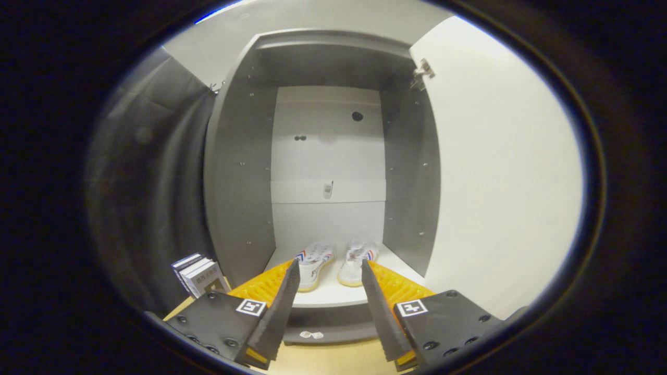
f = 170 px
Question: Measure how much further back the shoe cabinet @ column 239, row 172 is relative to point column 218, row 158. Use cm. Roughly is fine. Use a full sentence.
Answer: With point column 218, row 158 set to zero depth, the shoe cabinet @ column 239, row 172 sits at 8 centimetres.

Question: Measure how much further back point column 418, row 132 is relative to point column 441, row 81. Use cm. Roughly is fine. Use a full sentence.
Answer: With point column 441, row 81 set to zero depth, point column 418, row 132 sits at 13 centimetres.

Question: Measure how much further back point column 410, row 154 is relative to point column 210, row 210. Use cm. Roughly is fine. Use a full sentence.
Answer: With point column 210, row 210 set to zero depth, point column 410, row 154 sits at 18 centimetres.

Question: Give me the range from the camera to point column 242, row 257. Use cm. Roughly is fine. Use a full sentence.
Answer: The depth of point column 242, row 257 is 24 centimetres.

